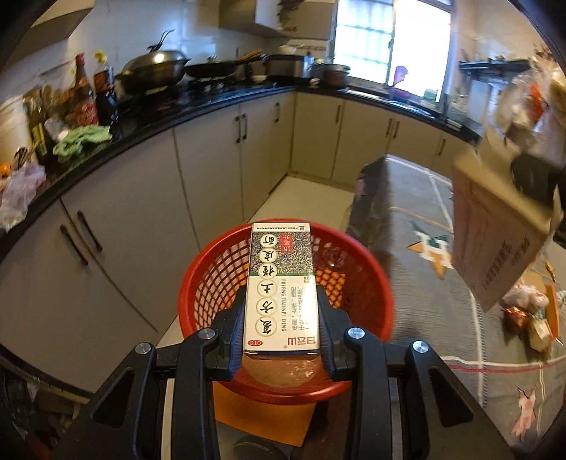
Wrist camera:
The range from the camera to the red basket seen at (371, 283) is 8.5 inches.
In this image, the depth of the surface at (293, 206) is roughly 59.5 inches.
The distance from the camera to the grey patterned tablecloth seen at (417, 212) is 12.6 inches.
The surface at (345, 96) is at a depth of 48.5 inches.
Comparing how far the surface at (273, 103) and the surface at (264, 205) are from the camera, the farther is the surface at (264, 205).
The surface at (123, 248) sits 19.6 inches from the camera.
